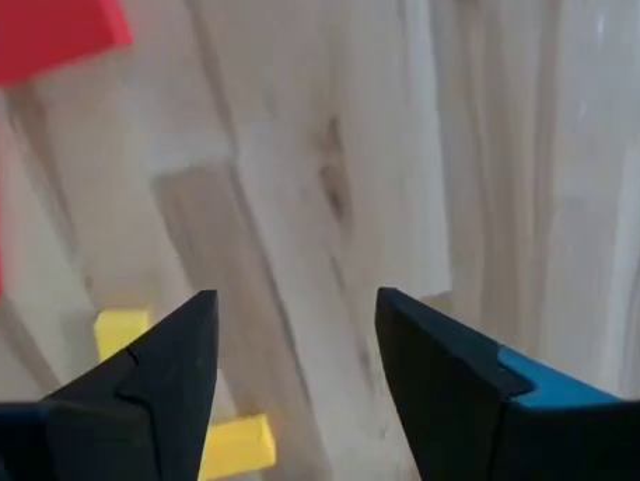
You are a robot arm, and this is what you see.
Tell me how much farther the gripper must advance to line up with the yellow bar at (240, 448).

About 107 millimeters.

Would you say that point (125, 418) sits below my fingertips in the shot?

Yes.

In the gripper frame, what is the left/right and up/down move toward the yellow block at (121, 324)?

It's 80 millimeters to the left and 68 millimeters down in the gripper's frame.

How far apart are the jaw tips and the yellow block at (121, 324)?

144 millimeters from the fingertips.

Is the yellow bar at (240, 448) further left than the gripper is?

Yes.

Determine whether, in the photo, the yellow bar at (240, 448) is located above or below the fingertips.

The yellow bar at (240, 448) appears below the fingertips in the photo.

